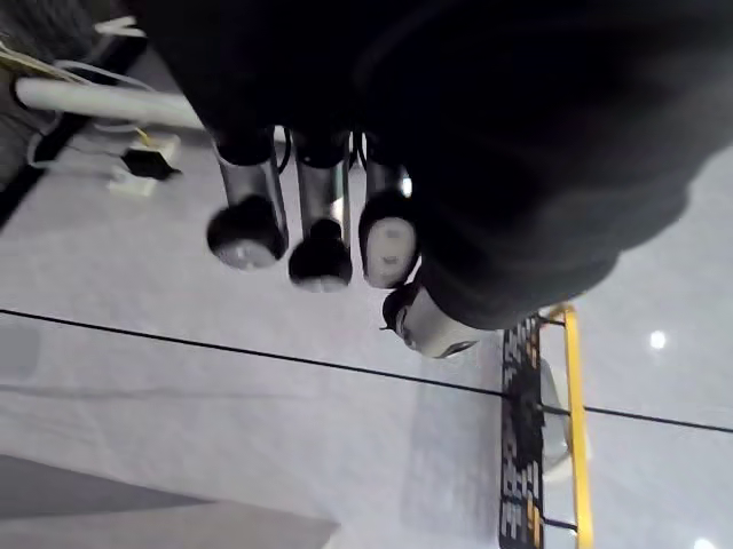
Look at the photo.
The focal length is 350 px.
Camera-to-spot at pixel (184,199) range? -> 614 millimeters
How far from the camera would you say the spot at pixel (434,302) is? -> 102 millimeters
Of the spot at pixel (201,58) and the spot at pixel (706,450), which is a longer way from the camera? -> The spot at pixel (706,450)
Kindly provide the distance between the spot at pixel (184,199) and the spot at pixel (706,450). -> 859 millimeters
